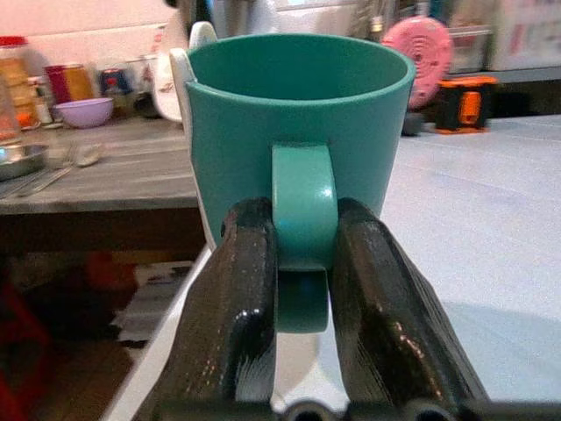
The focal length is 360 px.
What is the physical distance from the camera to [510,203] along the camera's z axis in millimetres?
341

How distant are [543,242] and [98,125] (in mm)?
1024

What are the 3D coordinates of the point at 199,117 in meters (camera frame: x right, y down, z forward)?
(-0.023, -0.025, 0.102)

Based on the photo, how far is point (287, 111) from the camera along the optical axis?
88mm

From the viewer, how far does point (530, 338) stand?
192 mm

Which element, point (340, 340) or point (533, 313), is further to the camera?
point (533, 313)

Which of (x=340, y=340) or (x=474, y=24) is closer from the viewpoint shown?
(x=340, y=340)

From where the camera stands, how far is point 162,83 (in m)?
0.831

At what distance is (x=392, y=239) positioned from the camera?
0.242 ft

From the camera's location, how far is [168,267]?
3.465 ft

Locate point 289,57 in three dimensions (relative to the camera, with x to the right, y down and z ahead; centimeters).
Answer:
(0.4, -6.6, 15.7)

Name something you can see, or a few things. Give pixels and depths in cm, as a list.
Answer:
- teal mug [298,122]: 9.0 cm

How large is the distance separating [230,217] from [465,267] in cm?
22.8

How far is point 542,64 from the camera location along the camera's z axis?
647 millimetres

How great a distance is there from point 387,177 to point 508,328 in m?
0.140

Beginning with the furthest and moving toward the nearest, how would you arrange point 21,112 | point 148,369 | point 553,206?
point 21,112, point 553,206, point 148,369

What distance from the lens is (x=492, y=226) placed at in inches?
11.98

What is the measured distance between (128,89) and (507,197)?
104.3cm
